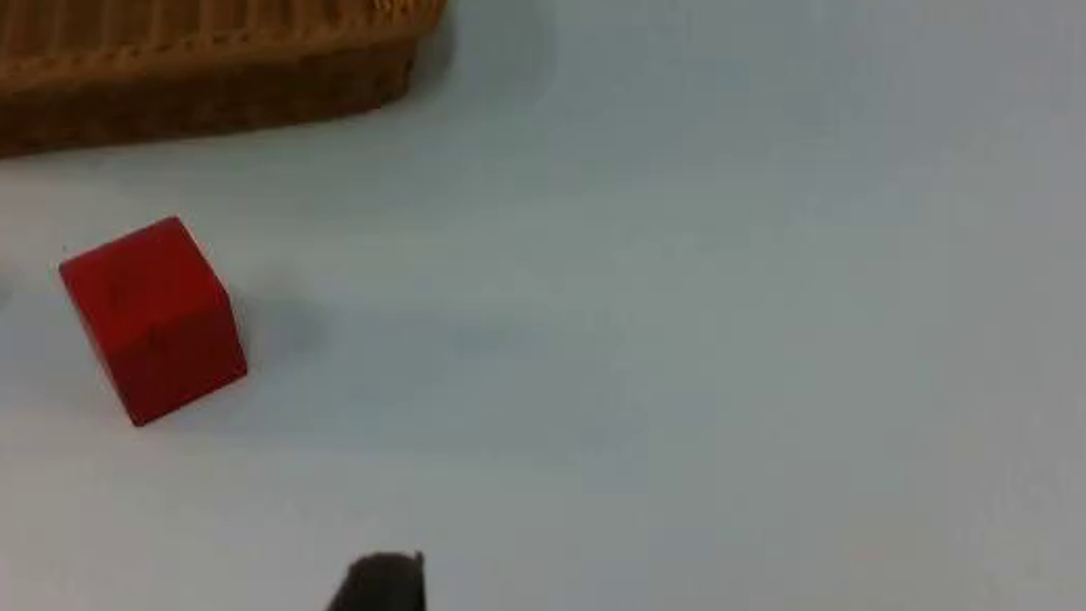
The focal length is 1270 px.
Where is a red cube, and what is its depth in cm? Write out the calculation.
Pixel: (149, 296)
Endpoints: (122, 239), (196, 396)
Size in the image = √((196 - 122)² + (396 - 239)²) = 174 px
Real size ≈ 6.7 cm
Depth = focal length × real size / size in the image = 1270 × 6.7 / 174 = 48.9 cm
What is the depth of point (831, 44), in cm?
62.6
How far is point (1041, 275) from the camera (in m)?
0.523
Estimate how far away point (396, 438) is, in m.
0.482
